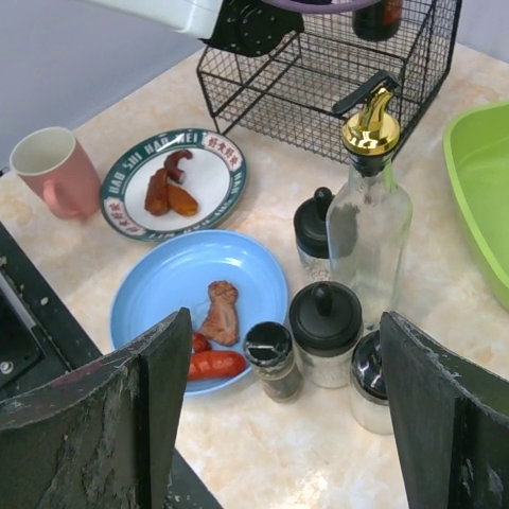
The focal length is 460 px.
Moving the center of a region of interest from the gold pourer over to the pink cup, is the horizontal move to the left or right? Answer: left
For an observer way out past the pink cup and the gold pourer, facing the camera, which would be the foreground object, the gold pourer or the pink cup? Answer: the pink cup
Would tapping the pink cup from the right move it closer to the middle of the image? Answer: no
If the gold pourer were put where the pink cup is and the pink cup where the gold pourer is, would the pink cup be moving toward the camera? Answer: yes
If a pan meant to centre the gold pourer went the right way but far too far, which edge of the view would the gold pourer drift toward, right or left? Answer: left
